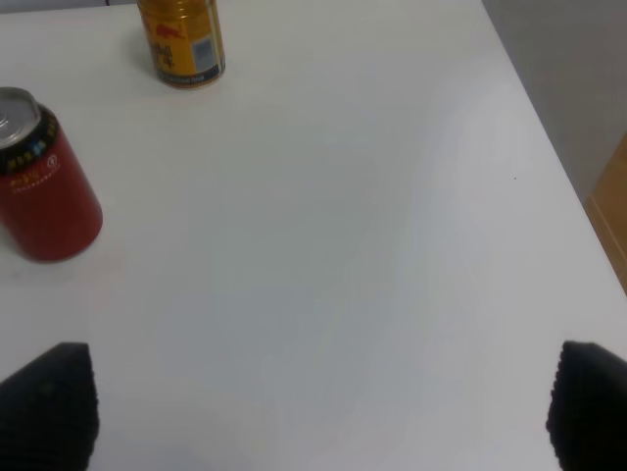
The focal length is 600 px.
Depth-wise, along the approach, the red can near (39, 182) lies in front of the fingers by 10.3 in.
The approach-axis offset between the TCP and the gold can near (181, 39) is 16.9 in.
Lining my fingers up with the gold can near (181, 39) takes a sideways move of 4.0 in left.
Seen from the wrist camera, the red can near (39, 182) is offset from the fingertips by 6.5 in left.
